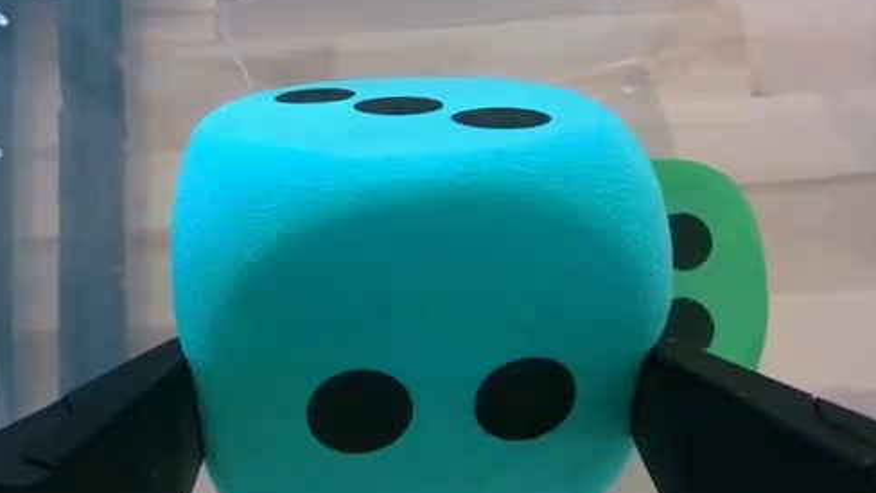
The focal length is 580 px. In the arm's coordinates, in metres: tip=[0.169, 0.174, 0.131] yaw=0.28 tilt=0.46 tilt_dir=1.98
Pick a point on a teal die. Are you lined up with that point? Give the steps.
Teal die: pixel (415, 312)
Where the gripper would land: (421, 346)
Offset right in the image ≈ -0.001 m
Offset up in the image ≈ 0.007 m
Image right, in the arm's axes = (cos(yaw), sin(yaw)) = (cos(0.28), sin(0.28)) = (0.961, 0.276)
Image up, in the arm's axes = (-sin(yaw), cos(yaw)) = (-0.276, 0.961)
Move = offset right · image right + offset up · image up = -0.001 · (0.961, 0.276) + 0.007 · (-0.276, 0.961) = (-0.003, 0.006) m
Target = tip + move = (0.169, 0.174) + (-0.003, 0.006) = (0.166, 0.180) m
Distance to move = √((-0.003)² + 0.006²) = 0.007 m
Lined up (within 0.02 m)? 0.007 < 0.02, so yes
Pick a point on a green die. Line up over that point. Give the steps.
Green die: pixel (713, 268)
Where the gripper would land: (421, 346)
Offset right in the image ≈ 0.086 m
Offset up in the image ≈ 0.018 m
Image right, in the arm's axes = (cos(yaw), sin(yaw)) = (cos(0.28), sin(0.28)) = (0.961, 0.276)
Image up, in the arm's axes = (-sin(yaw), cos(yaw)) = (-0.276, 0.961)
Move = offset right · image right + offset up · image up = 0.086 · (0.961, 0.276) + 0.018 · (-0.276, 0.961) = (0.078, 0.041) m
Target = tip + move = (0.169, 0.174) + (0.078, 0.041) = (0.247, 0.215) m
Distance to move = √(0.078² + 0.041²) = 0.088 m
Already lined up (within 0.02 m)? 0.088 ≥ 0.02, so no
